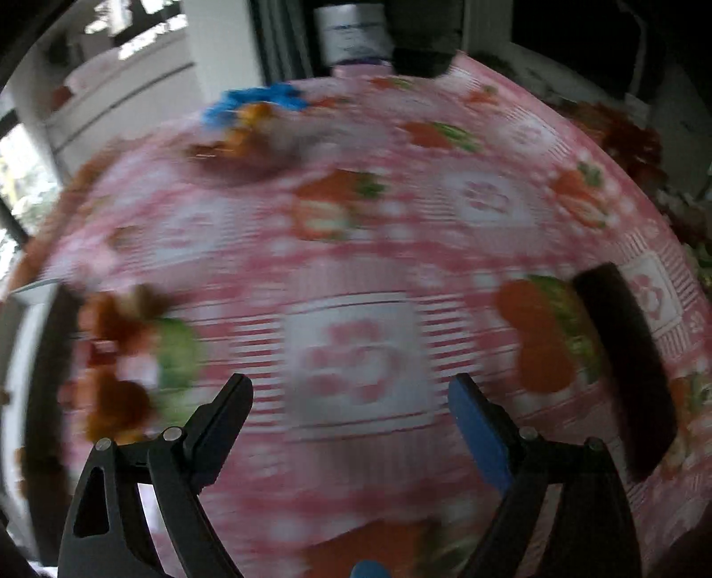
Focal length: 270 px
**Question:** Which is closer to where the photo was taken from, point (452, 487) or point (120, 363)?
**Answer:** Point (452, 487).

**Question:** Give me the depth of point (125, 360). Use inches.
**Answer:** 5.6 in.

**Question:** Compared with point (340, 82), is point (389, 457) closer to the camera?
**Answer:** Yes.

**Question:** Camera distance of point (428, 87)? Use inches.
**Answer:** 14.7 in.

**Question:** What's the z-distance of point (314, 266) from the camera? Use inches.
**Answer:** 6.7 in.

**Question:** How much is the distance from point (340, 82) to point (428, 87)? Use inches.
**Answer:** 6.6 in.

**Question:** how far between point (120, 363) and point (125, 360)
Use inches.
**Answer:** 0.2 in.

